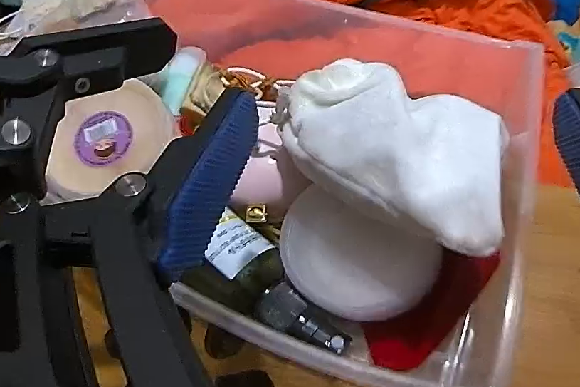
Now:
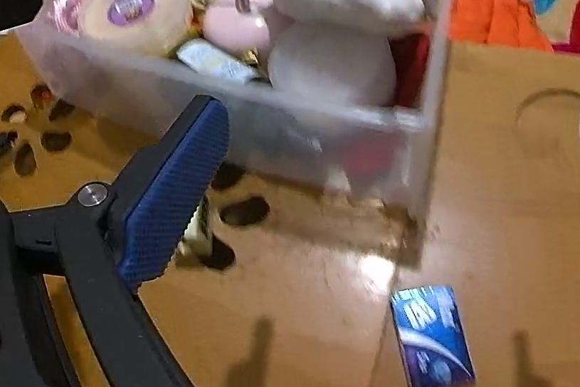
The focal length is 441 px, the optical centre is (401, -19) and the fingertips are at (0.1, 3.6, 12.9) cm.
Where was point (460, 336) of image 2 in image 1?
out of view
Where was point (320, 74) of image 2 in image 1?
[346, 263]
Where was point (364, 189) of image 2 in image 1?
out of view
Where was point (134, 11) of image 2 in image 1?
[107, 145]
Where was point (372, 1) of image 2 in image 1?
[433, 222]
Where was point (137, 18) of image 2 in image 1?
[109, 156]
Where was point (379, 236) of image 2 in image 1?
out of view
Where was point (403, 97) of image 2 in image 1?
[450, 298]
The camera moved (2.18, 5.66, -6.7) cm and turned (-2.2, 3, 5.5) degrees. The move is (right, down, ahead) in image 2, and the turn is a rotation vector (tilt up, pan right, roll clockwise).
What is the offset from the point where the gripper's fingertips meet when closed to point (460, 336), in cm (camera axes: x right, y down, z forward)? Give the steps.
In image 1: out of view, so can't triangulate
Estimated depth ≈ 13.6 cm
Right of the camera ≈ 2.4 cm
Down from the camera ≈ 14.6 cm
Offset = (right, down, depth) - fingertips = (2.4, 14.6, 13.6) - (0.1, 3.6, 12.9) = (2.3, 11.0, 0.7) cm
Between the fingers? no
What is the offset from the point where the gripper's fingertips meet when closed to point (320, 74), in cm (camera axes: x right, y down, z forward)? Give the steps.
In image 1: (346, 263)
Lens distortion: too large to triangulate
Estimated depth ≈ 20.9 cm
Right of the camera = (x - centre x) · depth / focal length = (320 - 401) · 20.9 / 441 = -3.8 cm
Down from the camera = (y - centre y) · depth / focal length = (74 - (-19)) · 20.9 / 441 = 4.4 cm
Offset = (right, down, depth) - fingertips = (-3.8, 4.4, 20.9) - (0.1, 3.6, 12.9) = (-3.9, 0.8, 8.0) cm
Between the fingers? no
